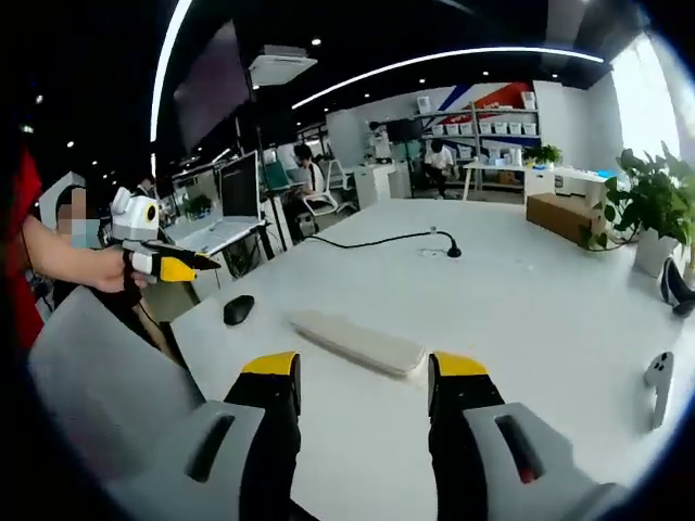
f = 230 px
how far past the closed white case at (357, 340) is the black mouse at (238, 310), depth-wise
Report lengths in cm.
Approximately 8.5 cm.
